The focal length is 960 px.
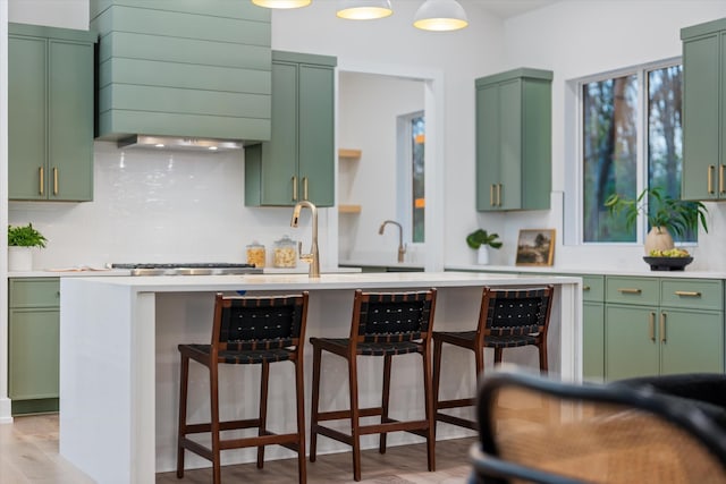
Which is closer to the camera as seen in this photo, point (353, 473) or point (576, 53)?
point (353, 473)

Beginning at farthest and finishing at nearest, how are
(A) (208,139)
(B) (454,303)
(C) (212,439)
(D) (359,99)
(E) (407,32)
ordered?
(D) (359,99) > (E) (407,32) > (A) (208,139) > (B) (454,303) > (C) (212,439)

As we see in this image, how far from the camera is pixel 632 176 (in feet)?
22.8

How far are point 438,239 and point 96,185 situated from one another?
109 inches

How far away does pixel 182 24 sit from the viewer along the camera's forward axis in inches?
244

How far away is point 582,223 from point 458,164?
3.71ft

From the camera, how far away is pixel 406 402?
483 centimetres

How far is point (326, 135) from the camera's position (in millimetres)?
6945

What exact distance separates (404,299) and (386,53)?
3852mm

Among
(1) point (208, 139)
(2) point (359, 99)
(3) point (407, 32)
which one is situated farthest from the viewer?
(2) point (359, 99)

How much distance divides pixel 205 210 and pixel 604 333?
2.88 meters

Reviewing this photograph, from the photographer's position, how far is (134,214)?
656cm

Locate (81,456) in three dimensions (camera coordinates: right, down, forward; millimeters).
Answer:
(-1267, 964, 4297)

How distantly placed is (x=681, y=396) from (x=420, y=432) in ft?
8.70

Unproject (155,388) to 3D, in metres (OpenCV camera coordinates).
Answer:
(-0.90, 0.64, 4.16)

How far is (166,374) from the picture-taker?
418cm

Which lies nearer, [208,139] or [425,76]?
[208,139]

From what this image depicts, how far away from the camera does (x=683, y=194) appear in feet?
19.4

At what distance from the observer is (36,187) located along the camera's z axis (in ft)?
19.5

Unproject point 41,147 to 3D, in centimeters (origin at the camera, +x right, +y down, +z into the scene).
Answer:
(-201, -59, 596)

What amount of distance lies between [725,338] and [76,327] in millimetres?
3499

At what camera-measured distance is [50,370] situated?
18.9 ft

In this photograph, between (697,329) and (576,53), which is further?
(576,53)
